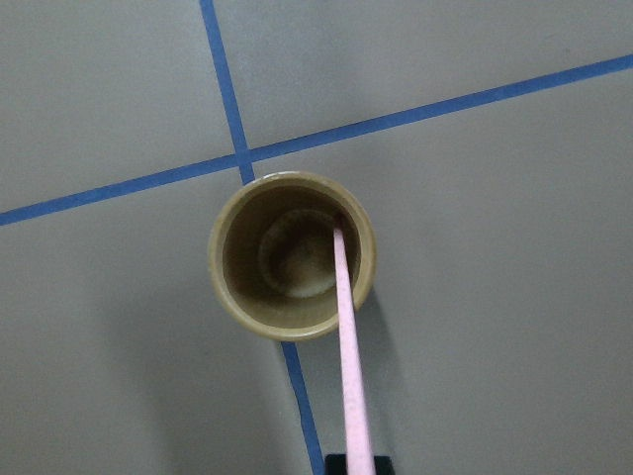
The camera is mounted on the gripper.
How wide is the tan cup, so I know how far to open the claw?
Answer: ~3.3in
